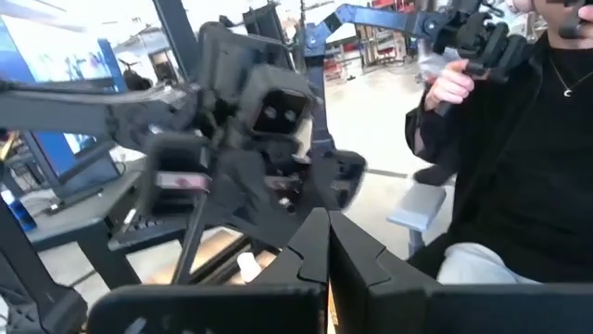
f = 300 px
How far is the person at (519, 139) from where the picture was taken? Round it. Answer: 0.55 m
Say the depth of the spot at (6, 224). Round it. Answer: 0.37 m
Give the depth of the spot at (499, 252) relative to the camera. Round it. Answer: 0.63 m
What is the depth value of the spot at (169, 116)? Round it. Answer: 0.28 m
Which one is closer to the lens, the spot at (148, 205) or the spot at (424, 218), in this image? Answer: The spot at (148, 205)
What's the distance to the spot at (158, 263) from the camera position? Round it. Answer: 0.75 m
